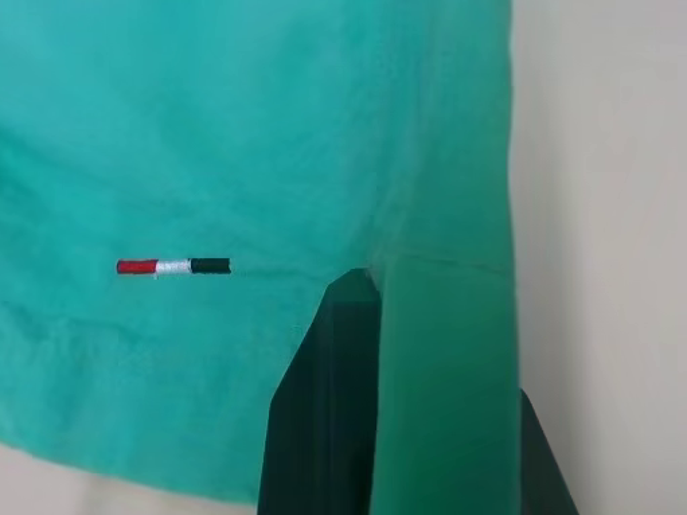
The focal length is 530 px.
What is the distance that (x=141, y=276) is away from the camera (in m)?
0.119

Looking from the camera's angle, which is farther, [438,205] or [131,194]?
[131,194]

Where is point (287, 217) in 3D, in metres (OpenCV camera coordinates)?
(-0.011, -0.008, 0.108)

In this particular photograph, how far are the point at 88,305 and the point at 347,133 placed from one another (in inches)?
2.86

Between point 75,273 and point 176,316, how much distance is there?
33mm

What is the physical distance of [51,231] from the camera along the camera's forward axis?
0.133 m

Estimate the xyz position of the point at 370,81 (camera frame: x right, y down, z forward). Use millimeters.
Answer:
(5, -36, 107)

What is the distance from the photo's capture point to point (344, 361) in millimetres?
66

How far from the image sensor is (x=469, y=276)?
6.7 centimetres

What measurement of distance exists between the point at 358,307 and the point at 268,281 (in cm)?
4.3

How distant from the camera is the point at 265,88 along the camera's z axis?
12.0 centimetres

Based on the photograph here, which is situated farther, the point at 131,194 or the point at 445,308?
the point at 131,194

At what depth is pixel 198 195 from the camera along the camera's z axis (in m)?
0.119

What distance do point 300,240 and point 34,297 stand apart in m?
0.072

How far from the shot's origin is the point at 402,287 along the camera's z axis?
0.068 m

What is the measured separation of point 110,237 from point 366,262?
68 millimetres

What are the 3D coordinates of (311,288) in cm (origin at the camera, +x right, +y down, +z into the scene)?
(-0.6, 0.6, 10.3)

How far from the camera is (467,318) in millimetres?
65

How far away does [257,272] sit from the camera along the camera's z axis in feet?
0.355

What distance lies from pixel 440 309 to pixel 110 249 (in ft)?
0.295
